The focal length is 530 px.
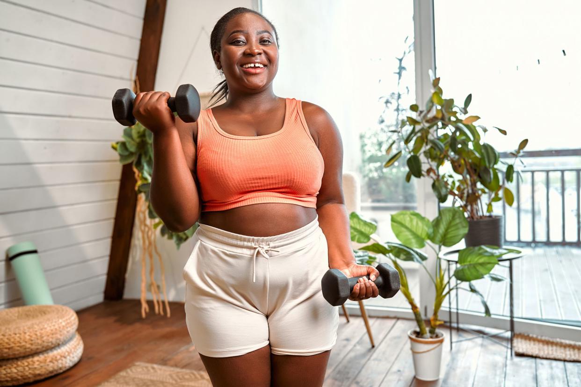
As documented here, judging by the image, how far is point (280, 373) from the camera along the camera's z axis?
1.05 m

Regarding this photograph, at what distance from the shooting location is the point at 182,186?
3.33 feet

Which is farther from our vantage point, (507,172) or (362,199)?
(362,199)

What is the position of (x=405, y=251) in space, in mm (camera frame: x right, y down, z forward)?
(485, 243, 2230)

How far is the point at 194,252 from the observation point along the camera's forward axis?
1081 mm

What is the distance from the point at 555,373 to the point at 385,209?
1.26 meters

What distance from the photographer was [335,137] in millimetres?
1177

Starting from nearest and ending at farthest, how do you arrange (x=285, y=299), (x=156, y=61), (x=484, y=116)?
1. (x=285, y=299)
2. (x=484, y=116)
3. (x=156, y=61)

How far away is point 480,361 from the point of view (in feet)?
8.13

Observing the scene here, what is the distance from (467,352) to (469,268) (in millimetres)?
658

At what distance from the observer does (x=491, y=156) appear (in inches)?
94.6

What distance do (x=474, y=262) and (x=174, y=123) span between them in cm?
158

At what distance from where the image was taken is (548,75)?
2.71 meters

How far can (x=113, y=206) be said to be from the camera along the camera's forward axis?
374 centimetres

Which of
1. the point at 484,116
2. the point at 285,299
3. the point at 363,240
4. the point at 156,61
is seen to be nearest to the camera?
the point at 285,299

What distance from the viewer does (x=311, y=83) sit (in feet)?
10.7

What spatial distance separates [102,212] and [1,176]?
82 cm

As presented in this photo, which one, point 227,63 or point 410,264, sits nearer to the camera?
point 227,63

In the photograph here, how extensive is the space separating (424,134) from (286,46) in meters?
1.16

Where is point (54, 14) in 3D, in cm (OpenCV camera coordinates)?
(-132, -100, 295)

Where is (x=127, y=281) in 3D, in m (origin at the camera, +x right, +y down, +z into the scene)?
(-1.20, 0.64, 3.90)

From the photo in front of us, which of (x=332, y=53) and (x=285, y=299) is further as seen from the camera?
(x=332, y=53)

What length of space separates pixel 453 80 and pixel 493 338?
4.61 ft
